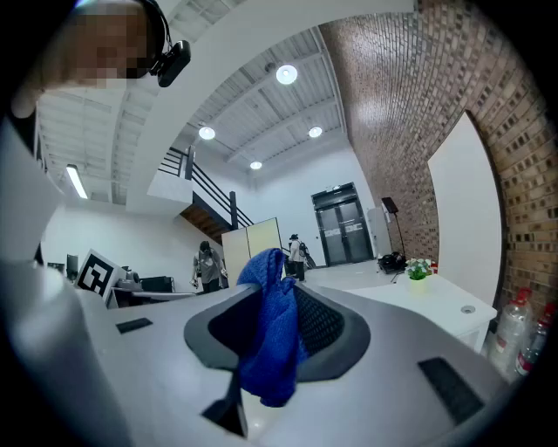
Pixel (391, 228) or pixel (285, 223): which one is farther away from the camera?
Pixel (285, 223) is further.
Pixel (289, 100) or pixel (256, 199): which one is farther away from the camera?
Pixel (256, 199) is further.
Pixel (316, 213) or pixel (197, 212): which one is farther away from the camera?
Pixel (316, 213) is further.
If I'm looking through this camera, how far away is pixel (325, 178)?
It's roughly 551 cm from the lens.
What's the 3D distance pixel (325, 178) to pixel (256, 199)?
Just about 367 cm.
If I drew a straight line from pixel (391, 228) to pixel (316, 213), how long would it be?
Around 303 cm, point to point.
